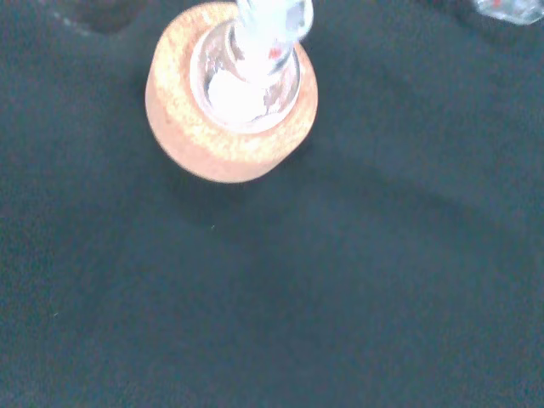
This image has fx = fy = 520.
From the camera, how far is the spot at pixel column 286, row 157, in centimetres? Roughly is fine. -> About 27 cm.
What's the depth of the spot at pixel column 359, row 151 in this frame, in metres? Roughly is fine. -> Its depth is about 0.29 m.
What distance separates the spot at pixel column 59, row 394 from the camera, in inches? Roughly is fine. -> Roughly 8 in from the viewpoint.
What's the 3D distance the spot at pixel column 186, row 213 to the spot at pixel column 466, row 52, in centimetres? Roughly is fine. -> approx 21 cm
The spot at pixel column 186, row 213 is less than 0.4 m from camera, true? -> Yes
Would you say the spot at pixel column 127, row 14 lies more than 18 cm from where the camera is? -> Yes
